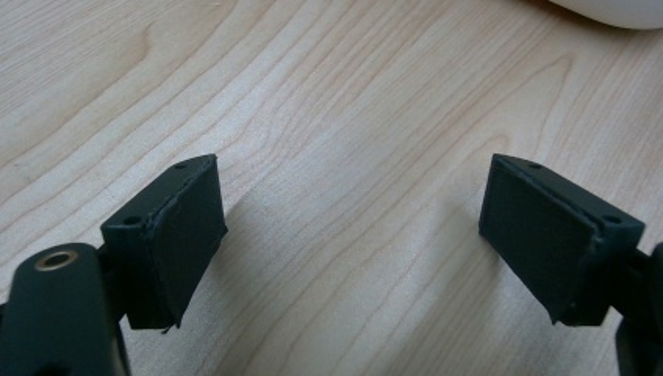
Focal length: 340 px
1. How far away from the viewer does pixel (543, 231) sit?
Pixel (543, 231) sits about 8.2 cm away.
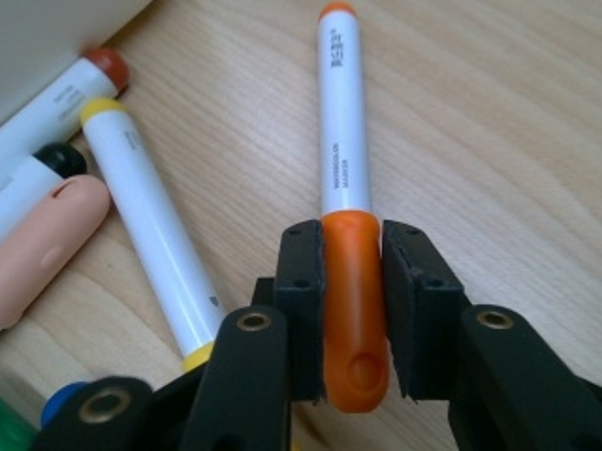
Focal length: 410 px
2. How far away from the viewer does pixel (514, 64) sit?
Pixel (514, 64) sits about 14.9 cm away.
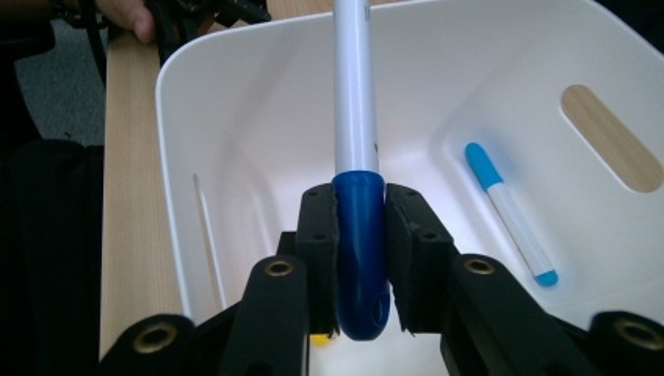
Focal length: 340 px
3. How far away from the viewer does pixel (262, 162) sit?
Pixel (262, 162) sits about 25.9 cm away.
